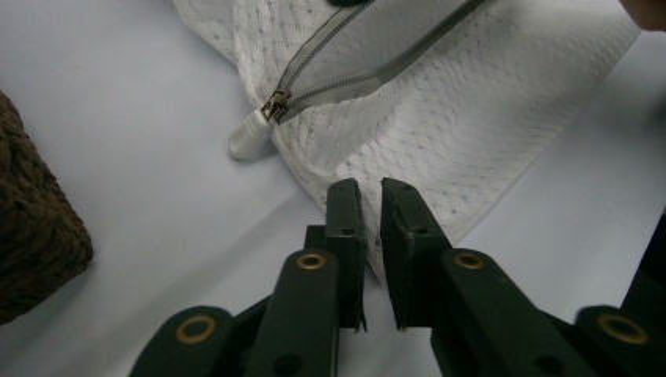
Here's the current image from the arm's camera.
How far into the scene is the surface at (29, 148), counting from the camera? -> 9.3 cm
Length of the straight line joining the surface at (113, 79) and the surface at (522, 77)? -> 17.6 cm
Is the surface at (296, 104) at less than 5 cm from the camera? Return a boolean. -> false
